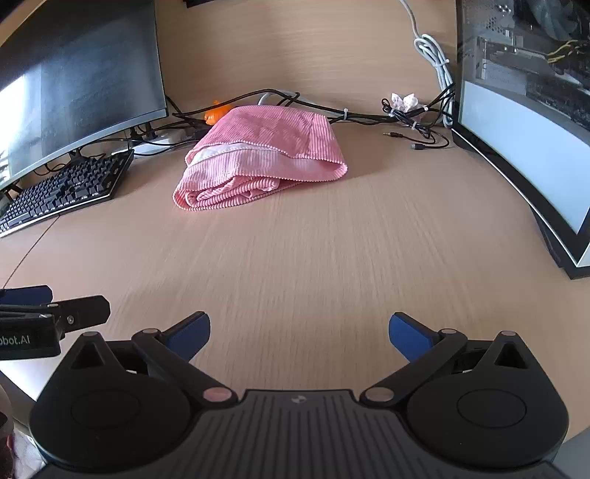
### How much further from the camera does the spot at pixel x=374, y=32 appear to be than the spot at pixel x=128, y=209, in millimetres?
53 mm

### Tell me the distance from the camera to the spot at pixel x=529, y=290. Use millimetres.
158 mm

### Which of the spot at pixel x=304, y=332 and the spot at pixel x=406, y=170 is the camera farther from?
the spot at pixel x=406, y=170

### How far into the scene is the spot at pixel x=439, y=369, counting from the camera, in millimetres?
65 mm

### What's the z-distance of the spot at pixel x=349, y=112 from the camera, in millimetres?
482 mm

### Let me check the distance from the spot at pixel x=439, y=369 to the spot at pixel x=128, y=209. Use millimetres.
383 mm

